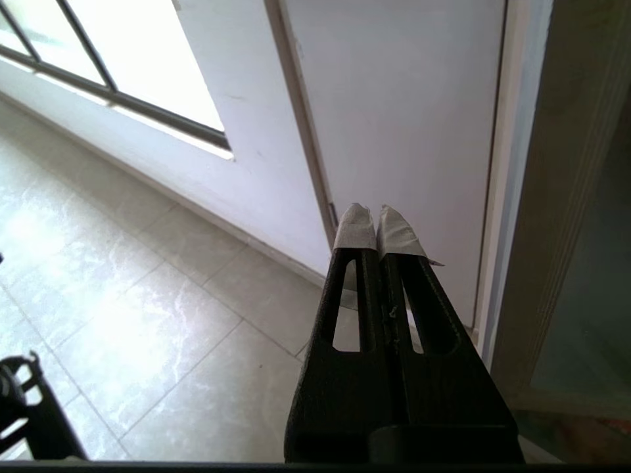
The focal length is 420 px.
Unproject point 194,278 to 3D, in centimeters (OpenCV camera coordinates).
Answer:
(-55.9, 19.6, 201.0)

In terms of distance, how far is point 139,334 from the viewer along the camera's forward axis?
6.103ft

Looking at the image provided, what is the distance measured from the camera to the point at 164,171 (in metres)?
2.287

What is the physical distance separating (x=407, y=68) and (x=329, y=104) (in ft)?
0.910

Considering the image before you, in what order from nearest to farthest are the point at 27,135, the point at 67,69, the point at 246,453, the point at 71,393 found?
the point at 246,453, the point at 71,393, the point at 67,69, the point at 27,135

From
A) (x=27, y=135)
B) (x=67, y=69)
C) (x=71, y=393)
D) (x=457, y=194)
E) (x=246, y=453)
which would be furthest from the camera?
(x=27, y=135)

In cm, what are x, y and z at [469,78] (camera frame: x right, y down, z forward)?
(27.8, -28.5, 75.5)

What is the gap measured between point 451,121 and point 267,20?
1.615ft

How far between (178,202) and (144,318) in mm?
764

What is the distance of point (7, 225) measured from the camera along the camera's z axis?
2.758m

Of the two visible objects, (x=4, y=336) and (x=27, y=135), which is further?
(x=27, y=135)

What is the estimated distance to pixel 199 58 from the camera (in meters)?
1.305

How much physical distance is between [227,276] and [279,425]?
2.463 feet

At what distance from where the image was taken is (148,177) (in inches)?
102.56

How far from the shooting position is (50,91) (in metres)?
2.885

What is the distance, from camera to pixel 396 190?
1.108 m

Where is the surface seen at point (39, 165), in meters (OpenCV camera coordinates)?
(-2.015, -0.523, 3.219)

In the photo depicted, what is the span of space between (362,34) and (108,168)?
2550 mm

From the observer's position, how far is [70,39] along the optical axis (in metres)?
2.316

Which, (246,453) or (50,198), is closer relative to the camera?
(246,453)

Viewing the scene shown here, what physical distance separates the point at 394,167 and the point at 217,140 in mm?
907

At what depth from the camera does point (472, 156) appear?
86.3 centimetres

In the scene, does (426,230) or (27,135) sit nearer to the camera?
(426,230)
